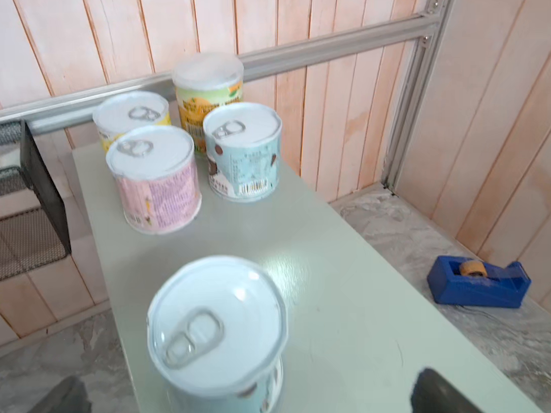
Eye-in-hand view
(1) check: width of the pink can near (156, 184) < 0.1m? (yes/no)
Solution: yes
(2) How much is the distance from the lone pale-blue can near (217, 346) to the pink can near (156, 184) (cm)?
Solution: 14.6cm
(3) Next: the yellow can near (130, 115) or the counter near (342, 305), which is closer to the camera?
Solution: the counter
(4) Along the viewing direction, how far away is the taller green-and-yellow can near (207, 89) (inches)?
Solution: 13.4in
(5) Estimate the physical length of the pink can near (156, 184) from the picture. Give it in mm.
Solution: 102mm
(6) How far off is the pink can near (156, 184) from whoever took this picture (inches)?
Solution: 11.0in
